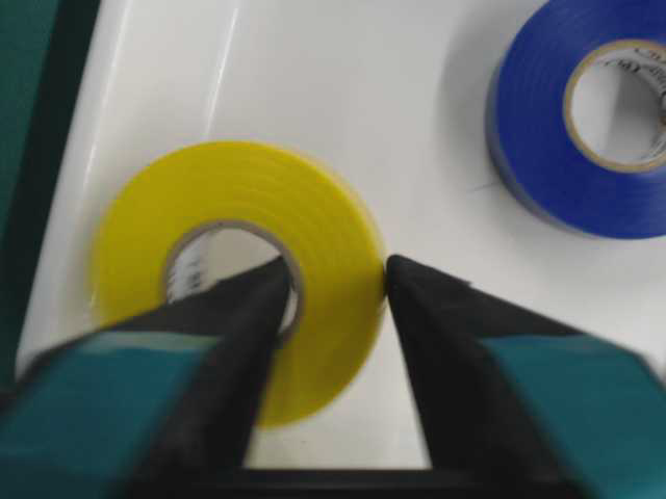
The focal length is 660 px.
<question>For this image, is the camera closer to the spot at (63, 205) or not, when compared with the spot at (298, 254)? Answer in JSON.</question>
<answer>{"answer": false}</answer>
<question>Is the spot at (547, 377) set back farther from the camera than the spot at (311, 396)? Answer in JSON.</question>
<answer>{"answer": false}</answer>
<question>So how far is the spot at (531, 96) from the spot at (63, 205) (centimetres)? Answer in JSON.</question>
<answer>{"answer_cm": 14.1}</answer>
